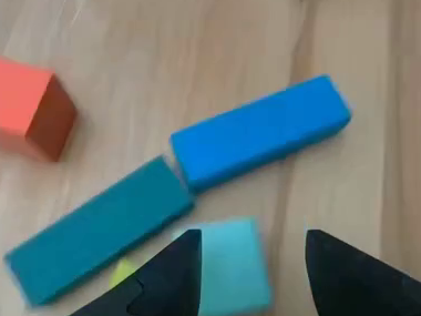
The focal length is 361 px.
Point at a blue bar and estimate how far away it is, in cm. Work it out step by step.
Pixel: (260, 131)
Edges: (180, 165), (343, 98)
Span in the image = sqrt((343 - 180)^2 + (165 - 98)^2) = 176 px
Real span: about 7.6 cm
Distance from the camera = focal length * real span / span in the image = 361 * 7.6 / 176 = 15.6 cm
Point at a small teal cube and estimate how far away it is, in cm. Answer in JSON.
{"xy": [229, 269], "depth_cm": 12.0}
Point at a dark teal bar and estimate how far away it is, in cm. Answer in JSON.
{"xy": [96, 229], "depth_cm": 13.8}
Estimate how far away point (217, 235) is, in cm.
12.2
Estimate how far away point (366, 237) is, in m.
0.16
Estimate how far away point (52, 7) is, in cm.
18.2
